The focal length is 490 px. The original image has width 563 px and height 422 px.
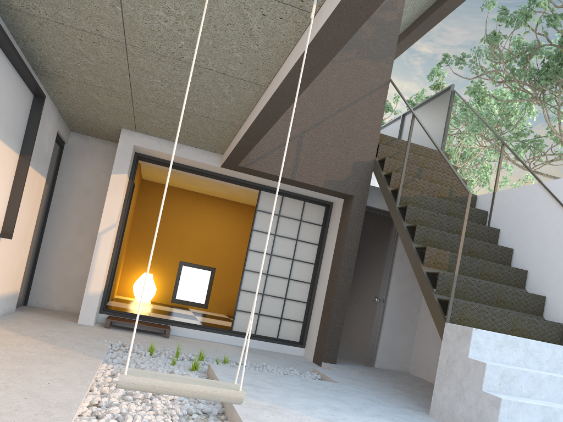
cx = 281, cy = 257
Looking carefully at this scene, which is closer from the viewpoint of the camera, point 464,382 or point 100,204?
point 464,382

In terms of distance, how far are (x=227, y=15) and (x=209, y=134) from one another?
7.67 feet

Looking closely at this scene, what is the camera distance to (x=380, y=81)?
584 cm

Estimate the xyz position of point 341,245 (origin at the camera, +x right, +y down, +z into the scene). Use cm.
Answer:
(72, -14, 578)

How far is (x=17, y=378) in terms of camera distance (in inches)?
109

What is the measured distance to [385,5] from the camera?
587cm

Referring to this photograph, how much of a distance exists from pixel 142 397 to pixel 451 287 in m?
2.43

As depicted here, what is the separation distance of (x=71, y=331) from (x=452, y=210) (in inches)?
161

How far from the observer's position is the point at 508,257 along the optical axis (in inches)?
191

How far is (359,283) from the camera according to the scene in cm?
619

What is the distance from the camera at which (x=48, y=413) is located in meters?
2.30

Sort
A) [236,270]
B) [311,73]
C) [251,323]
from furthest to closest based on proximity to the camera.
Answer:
1. [236,270]
2. [311,73]
3. [251,323]

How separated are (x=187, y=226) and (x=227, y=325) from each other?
2.42 meters

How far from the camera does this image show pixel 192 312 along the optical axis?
7.94m

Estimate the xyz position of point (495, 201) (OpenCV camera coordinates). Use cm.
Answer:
(234, -60, 531)

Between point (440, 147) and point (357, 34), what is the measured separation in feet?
6.23

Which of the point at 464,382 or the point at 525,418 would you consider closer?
the point at 525,418

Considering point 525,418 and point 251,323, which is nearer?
point 251,323

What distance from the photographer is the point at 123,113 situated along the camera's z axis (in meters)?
4.79

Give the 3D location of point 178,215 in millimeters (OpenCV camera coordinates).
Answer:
(-1820, -741, 8615)

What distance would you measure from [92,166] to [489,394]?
5.11m

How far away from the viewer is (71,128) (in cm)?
584

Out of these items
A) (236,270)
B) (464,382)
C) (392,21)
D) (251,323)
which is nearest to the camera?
(251,323)
